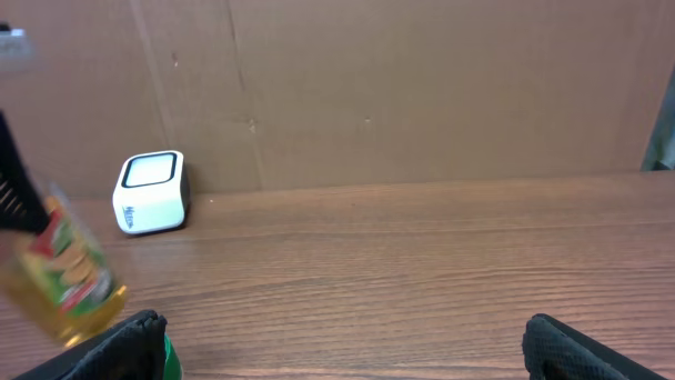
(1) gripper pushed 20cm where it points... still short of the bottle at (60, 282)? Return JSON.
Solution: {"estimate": false}
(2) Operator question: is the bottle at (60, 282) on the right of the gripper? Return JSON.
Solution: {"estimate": false}
